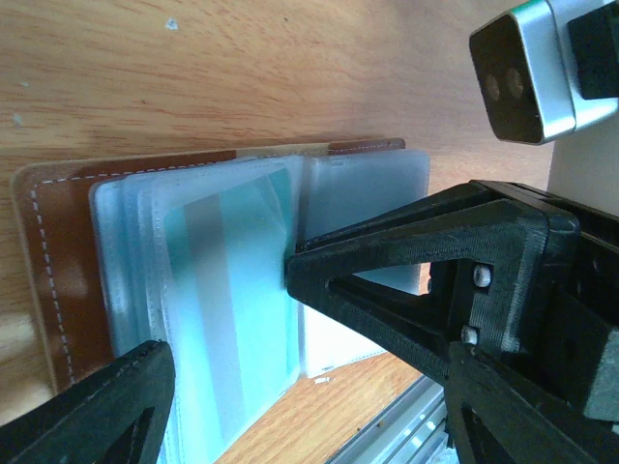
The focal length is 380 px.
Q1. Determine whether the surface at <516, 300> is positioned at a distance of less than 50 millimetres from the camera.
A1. no

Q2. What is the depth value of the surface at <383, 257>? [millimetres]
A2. Looks like 121 millimetres.

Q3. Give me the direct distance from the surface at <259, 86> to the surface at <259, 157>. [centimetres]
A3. 2.3 centimetres or so.

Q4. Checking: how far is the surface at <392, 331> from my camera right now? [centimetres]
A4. 12.7 centimetres or so.

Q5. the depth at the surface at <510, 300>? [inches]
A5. I'd say 4.2 inches.

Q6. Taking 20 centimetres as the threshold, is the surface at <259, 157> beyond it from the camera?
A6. no

